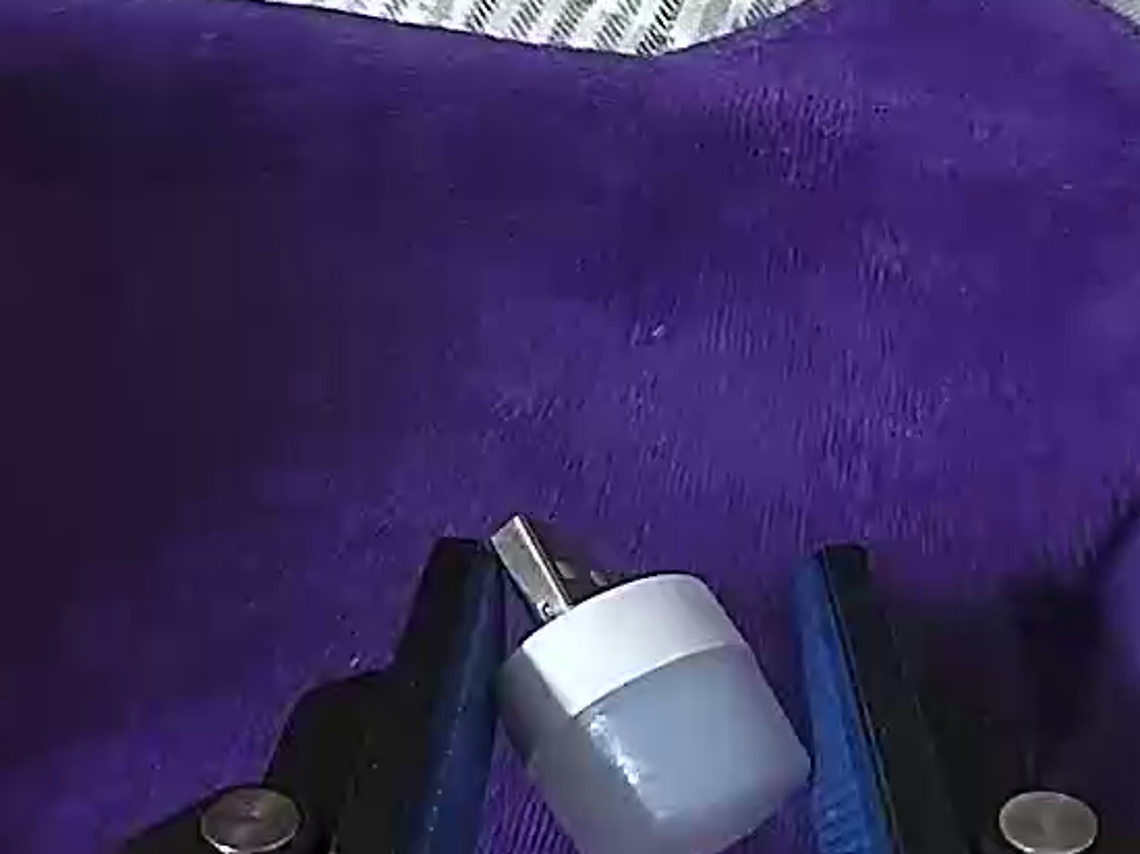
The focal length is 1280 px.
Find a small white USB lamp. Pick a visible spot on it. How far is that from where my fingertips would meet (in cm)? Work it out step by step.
Where the fingertips would meet: at (662, 608), depth ≈ 12.9 cm
Small white USB lamp: at (658, 722), depth ≈ 9.9 cm
Forward = object depth - fingertip depth = 9.9 - 12.9 = -3.0 cm
Right of the fingertips ≈ -0.1 cm
Down from the fingertips ≈ 0.1 cm
Distance = sqrt(forward^2 + right^2 + down^2) = sqrt((-3.0)^2 + (-0.1)^2 + 0.1^2) = 3.0 cm
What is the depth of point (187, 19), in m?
0.181
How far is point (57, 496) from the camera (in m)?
0.172
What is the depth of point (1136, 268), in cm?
14.7
